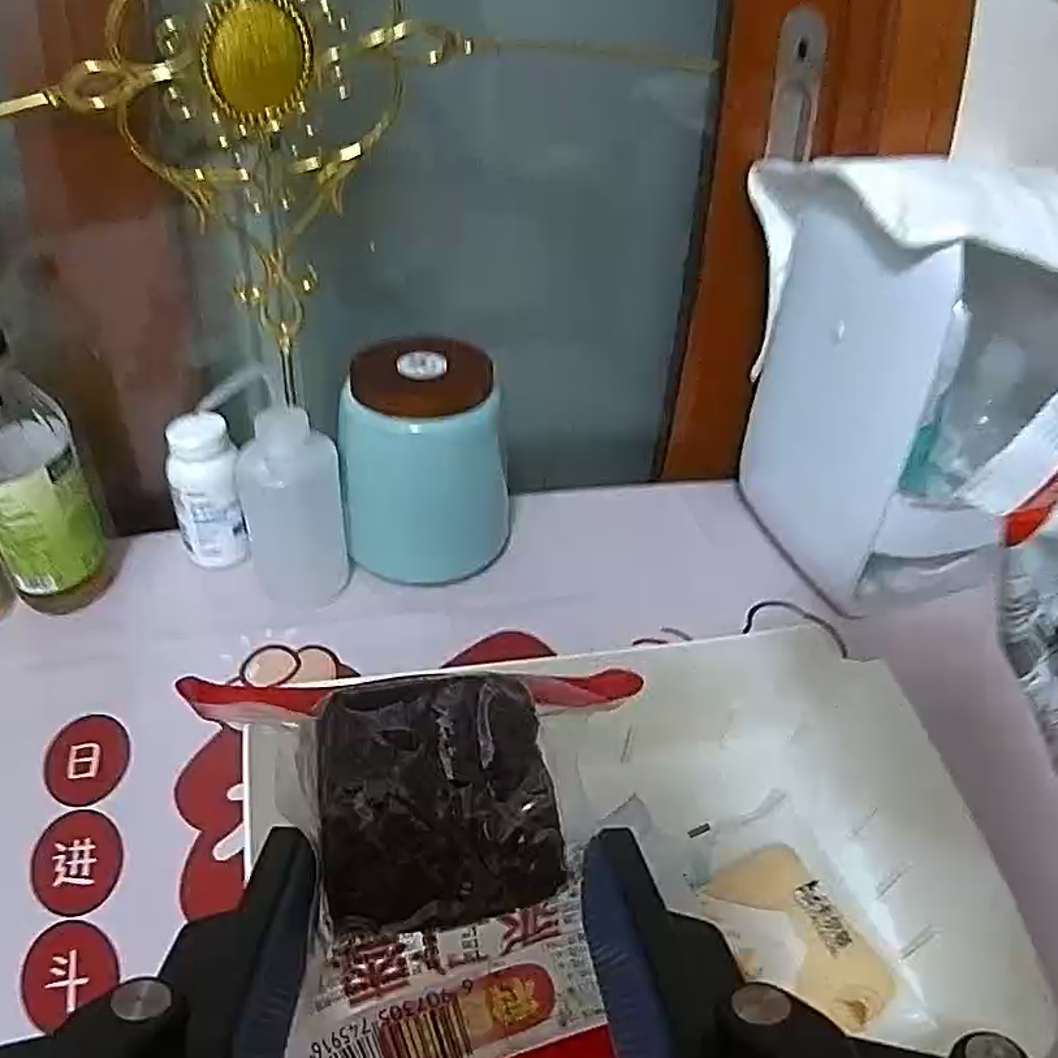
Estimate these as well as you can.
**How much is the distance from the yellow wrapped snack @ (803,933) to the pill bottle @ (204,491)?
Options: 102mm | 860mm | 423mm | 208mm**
423mm

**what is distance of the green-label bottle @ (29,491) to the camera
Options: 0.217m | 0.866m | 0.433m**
0.433m

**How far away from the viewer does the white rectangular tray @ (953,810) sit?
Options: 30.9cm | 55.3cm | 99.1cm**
30.9cm

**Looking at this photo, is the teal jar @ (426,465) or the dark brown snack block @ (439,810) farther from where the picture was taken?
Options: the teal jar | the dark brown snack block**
the teal jar

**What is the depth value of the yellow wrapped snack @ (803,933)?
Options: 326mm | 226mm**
326mm

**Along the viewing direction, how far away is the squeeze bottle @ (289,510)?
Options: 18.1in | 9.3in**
18.1in

